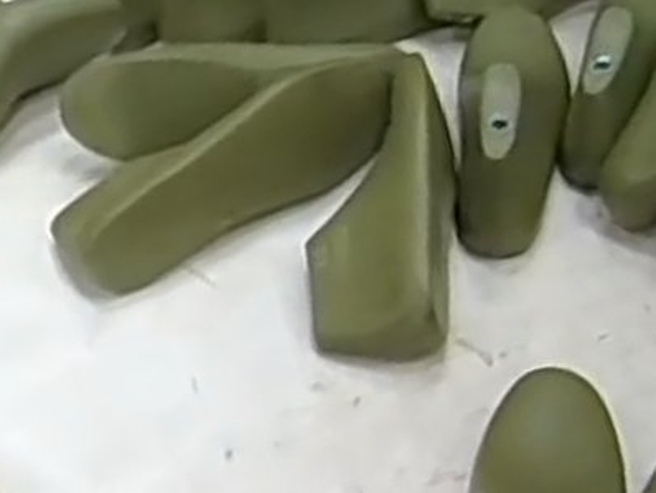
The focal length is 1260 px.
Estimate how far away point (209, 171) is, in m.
0.81
